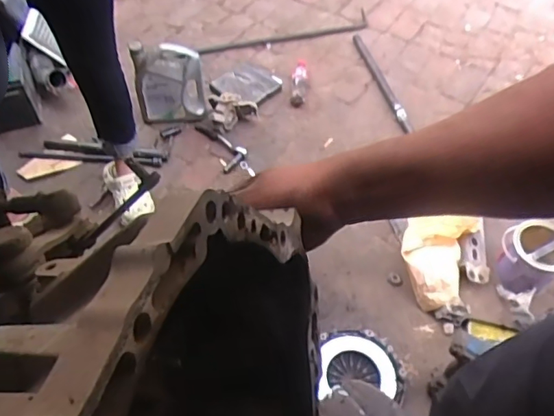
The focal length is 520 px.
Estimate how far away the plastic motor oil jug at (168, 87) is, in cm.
159.2
